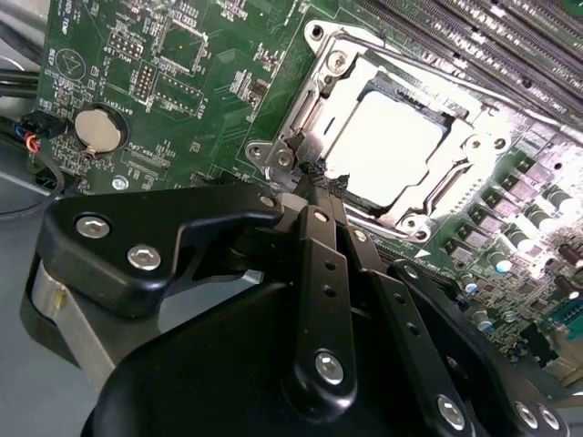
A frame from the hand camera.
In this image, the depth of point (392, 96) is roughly 15 cm.
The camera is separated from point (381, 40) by 14 cm.
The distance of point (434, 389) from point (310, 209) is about 7 cm.
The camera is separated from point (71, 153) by 17 cm.
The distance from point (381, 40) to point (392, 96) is 2 cm.
